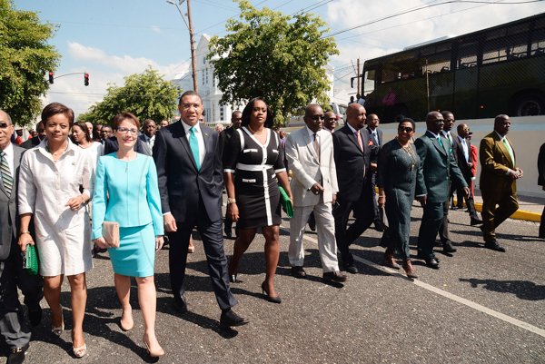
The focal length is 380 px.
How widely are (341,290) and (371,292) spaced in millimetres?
307

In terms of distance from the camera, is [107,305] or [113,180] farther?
[107,305]

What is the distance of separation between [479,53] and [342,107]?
13.2 meters

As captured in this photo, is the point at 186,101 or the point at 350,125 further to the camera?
the point at 350,125

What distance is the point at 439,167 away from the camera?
16.7 feet

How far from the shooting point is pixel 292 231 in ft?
14.9

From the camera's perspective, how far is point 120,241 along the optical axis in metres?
2.92

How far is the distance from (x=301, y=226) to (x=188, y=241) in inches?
55.8

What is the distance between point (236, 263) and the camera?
4.24 meters

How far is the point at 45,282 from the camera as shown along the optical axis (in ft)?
9.71

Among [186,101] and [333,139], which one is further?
[333,139]

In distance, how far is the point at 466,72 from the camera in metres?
13.5

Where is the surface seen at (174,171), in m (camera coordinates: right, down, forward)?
(-0.85, -0.10, 3.35)

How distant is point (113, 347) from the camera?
3.03 meters

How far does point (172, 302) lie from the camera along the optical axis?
3871mm

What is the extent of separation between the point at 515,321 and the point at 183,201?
317 cm

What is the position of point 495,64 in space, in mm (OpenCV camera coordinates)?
(7323, -3848, 12617)

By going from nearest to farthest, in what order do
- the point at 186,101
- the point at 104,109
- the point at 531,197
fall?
the point at 186,101, the point at 531,197, the point at 104,109

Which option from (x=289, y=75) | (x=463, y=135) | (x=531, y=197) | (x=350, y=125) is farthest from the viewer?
(x=289, y=75)

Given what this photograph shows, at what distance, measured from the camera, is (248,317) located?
3.54 metres

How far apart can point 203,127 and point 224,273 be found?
133cm

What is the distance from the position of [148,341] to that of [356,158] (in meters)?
3.19

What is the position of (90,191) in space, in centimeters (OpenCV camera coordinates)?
(-142, 8, 300)
